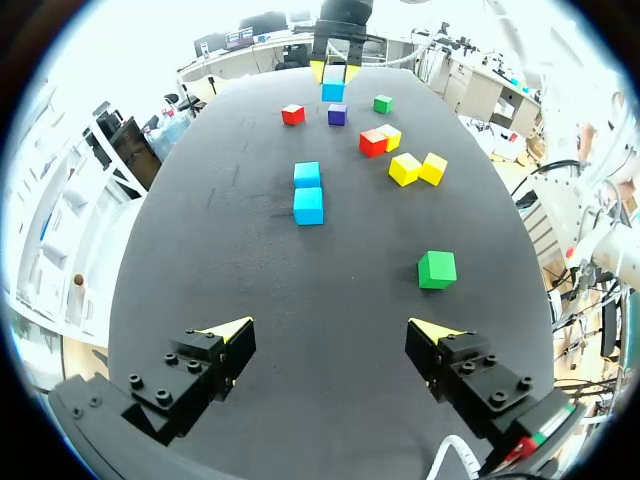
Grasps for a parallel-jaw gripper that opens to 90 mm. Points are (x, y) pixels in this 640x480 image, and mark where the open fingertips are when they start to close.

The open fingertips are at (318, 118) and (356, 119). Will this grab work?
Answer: Yes

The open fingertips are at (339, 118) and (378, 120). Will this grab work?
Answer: No

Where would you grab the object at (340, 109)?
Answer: [[323, 118], [352, 119]]

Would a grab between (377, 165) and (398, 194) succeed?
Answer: No

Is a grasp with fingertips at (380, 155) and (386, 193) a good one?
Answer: No

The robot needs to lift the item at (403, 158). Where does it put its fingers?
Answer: [[390, 159], [415, 190]]

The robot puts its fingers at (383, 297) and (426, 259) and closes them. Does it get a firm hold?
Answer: No

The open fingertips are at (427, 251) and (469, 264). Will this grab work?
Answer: No

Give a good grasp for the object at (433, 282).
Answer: [[425, 244], [430, 305]]

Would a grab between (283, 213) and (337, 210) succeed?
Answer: Yes

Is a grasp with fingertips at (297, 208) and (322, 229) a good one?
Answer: No

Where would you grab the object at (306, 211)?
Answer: [[288, 212], [332, 210]]

